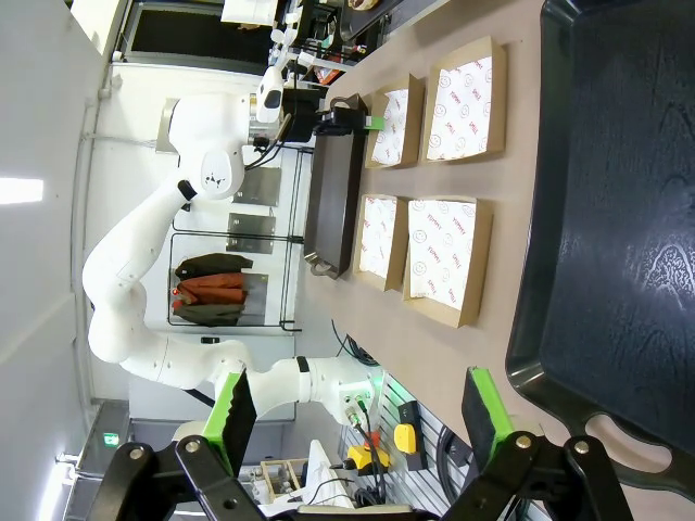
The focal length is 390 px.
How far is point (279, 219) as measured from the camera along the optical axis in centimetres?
425.3

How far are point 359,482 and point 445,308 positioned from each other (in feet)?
2.274

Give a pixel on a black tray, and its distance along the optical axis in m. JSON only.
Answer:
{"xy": [618, 218], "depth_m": 0.261}

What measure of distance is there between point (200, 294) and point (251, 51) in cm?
272.4

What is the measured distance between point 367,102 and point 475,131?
14.99 inches

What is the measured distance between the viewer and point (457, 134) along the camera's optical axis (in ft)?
1.551

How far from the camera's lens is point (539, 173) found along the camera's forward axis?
316 millimetres

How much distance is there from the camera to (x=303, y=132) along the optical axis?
1.981 feet

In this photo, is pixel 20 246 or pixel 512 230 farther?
pixel 20 246

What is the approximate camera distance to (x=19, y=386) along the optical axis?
2073 mm

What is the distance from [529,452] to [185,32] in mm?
4749

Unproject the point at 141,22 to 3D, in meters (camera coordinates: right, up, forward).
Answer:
(-2.297, 2.757, 3.342)

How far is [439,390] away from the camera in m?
0.490

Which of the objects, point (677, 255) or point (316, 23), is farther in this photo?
point (316, 23)

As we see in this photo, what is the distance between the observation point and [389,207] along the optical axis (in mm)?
602

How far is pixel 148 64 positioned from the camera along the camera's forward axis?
347.2cm

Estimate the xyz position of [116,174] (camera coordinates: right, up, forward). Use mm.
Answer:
(-2396, 991, 3518)

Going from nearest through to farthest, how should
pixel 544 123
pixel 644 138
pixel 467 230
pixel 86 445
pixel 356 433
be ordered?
1. pixel 644 138
2. pixel 544 123
3. pixel 467 230
4. pixel 356 433
5. pixel 86 445
